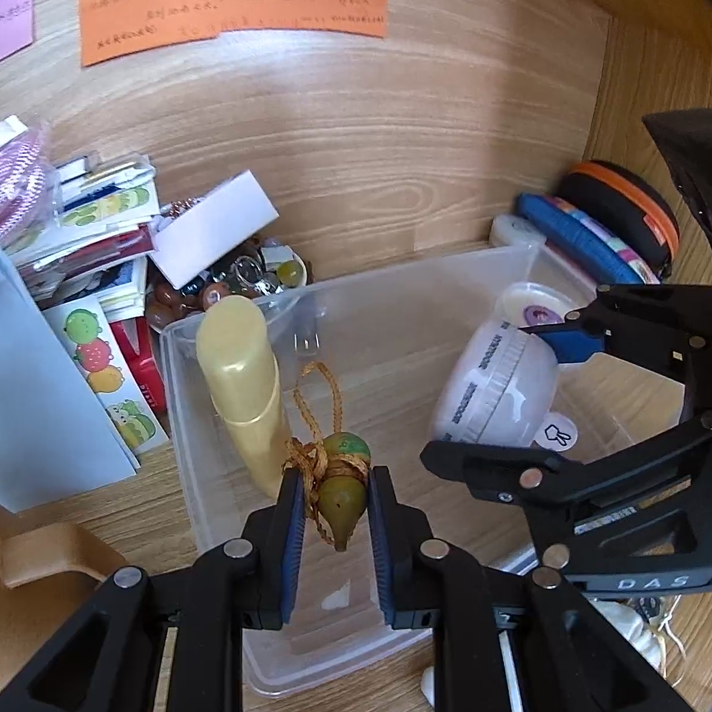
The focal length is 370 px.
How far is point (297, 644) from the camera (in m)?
0.141
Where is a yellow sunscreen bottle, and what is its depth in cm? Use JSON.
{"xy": [247, 383], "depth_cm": 11.5}
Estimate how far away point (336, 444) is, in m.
0.127
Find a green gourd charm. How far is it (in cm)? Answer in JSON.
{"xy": [342, 497], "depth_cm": 11.0}
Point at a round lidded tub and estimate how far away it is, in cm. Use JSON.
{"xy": [537, 305], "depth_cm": 19.4}
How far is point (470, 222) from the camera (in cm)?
35.3
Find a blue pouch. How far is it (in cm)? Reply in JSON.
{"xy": [584, 240], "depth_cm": 29.2}
